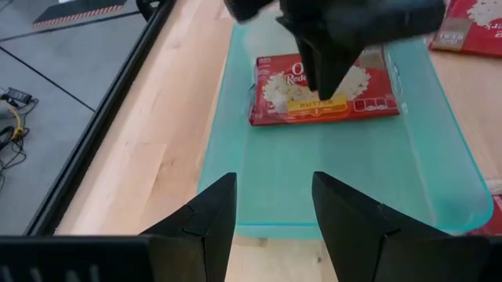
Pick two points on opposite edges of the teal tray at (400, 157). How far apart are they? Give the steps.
Actual size ≈ 26.2 cm
Opposite edges: (214, 118), (472, 158)
Apparent size = √((472 − 214)² + (158 − 118)²) = 261 px
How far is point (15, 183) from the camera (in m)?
1.709
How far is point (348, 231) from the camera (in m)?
0.075
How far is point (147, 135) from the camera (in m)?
0.339
